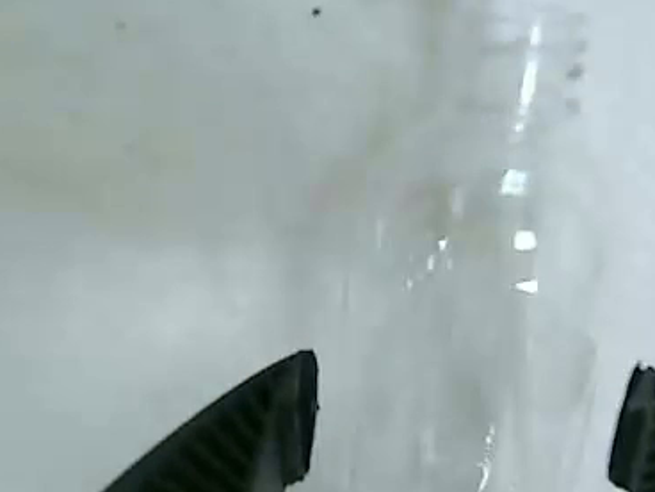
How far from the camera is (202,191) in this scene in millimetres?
141

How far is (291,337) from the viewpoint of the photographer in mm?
149

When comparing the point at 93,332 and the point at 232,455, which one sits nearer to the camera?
the point at 232,455

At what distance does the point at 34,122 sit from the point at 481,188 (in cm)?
7.5

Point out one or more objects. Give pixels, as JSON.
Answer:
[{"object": "clear bottle", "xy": [460, 478]}]

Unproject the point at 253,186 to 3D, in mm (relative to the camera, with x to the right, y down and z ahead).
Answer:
(-13, -10, 140)

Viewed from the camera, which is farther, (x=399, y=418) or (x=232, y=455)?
(x=399, y=418)

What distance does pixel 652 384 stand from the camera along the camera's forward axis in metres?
0.118

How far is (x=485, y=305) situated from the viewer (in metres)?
0.144

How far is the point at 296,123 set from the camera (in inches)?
5.31

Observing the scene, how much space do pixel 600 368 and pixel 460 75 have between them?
61 millimetres

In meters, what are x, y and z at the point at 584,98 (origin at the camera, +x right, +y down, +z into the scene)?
(0.042, -0.024, 0.129)

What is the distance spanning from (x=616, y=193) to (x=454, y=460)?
0.060 meters

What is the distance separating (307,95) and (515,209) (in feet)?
0.131

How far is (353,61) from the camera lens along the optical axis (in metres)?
0.130

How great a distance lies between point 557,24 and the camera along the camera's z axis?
0.125 m

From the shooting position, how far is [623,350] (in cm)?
14.5
